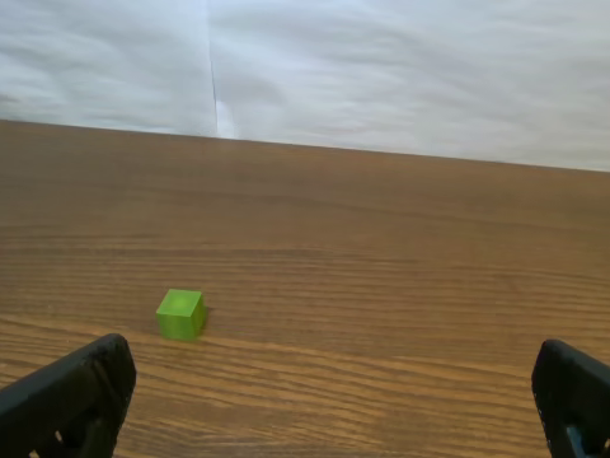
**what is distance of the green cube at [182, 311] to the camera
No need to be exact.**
Around 31cm.

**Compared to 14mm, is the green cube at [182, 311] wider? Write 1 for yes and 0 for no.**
1

